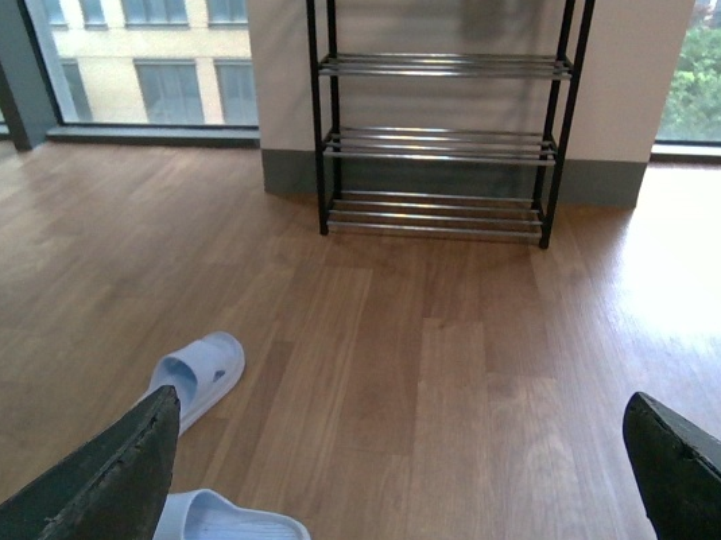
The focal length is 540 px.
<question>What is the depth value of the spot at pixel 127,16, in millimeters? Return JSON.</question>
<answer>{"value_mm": 1666}</answer>
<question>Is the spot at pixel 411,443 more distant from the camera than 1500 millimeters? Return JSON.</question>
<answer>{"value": false}</answer>
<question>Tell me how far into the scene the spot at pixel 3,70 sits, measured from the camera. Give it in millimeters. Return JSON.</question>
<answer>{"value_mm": 1597}</answer>
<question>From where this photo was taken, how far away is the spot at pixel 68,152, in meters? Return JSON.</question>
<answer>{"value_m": 1.672}</answer>
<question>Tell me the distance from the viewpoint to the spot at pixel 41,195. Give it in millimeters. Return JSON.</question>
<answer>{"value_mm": 1394}</answer>
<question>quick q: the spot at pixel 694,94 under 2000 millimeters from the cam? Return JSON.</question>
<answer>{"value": true}</answer>
